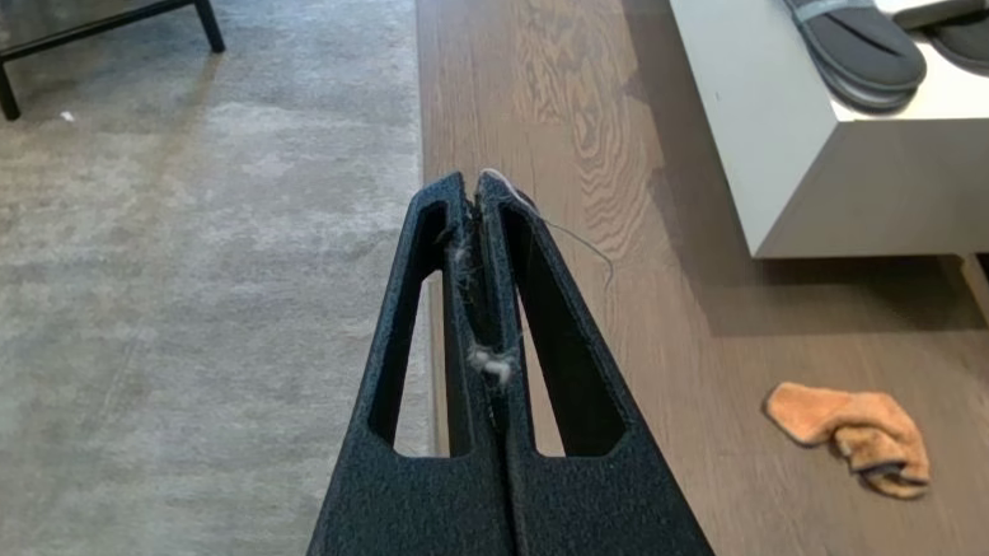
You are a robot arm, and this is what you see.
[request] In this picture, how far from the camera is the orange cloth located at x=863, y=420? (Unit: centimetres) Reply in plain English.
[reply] I'd say 113.6 cm.
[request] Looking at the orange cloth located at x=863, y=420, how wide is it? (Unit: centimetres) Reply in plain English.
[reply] About 10.5 cm.
